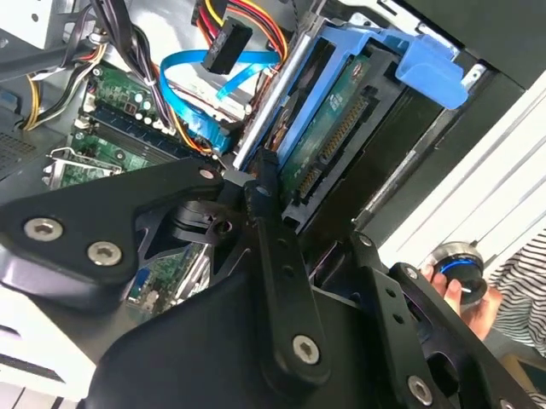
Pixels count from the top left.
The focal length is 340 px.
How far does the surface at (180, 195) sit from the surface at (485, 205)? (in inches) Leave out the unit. 16.3
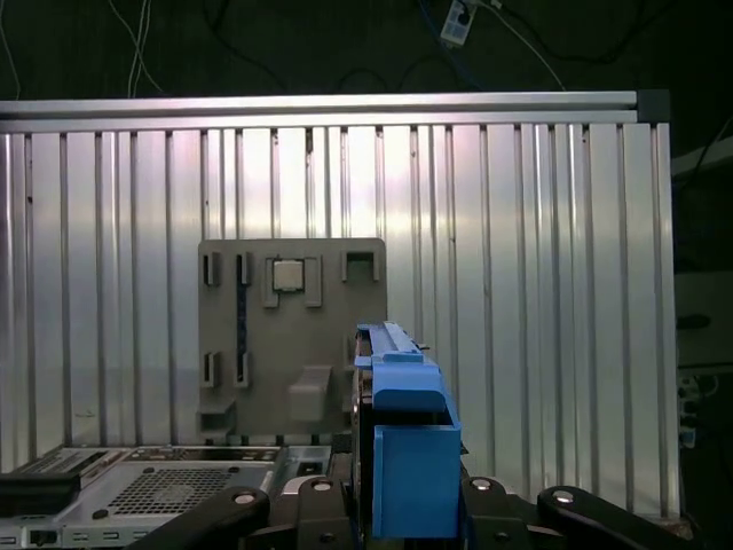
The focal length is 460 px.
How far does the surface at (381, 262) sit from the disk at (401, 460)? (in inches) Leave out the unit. 16.0
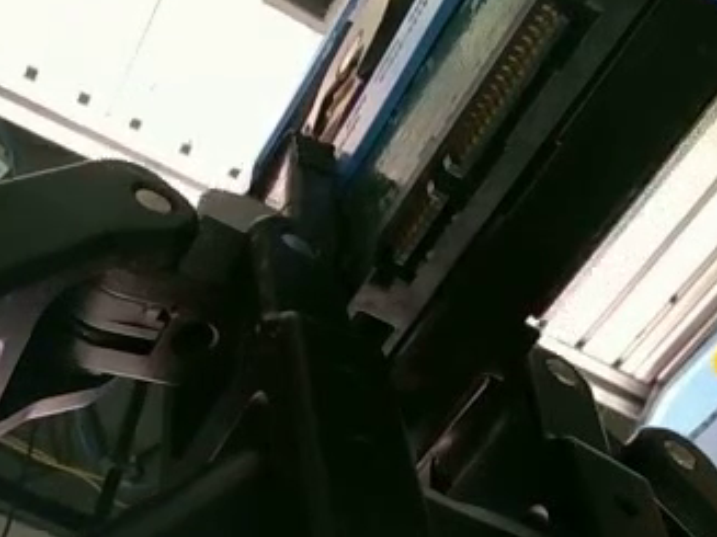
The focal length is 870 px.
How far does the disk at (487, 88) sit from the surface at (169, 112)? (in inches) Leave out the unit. 21.2
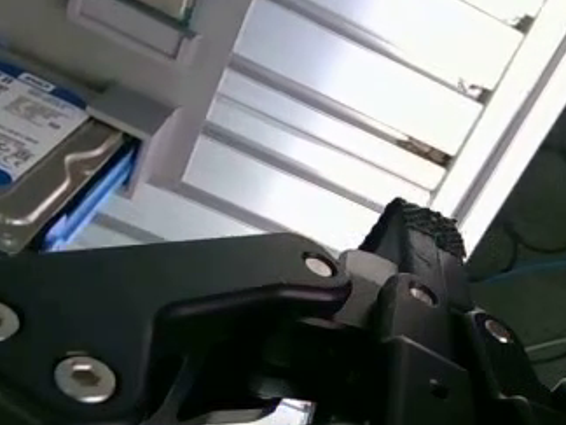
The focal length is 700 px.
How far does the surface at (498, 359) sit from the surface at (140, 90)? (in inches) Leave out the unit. 11.5
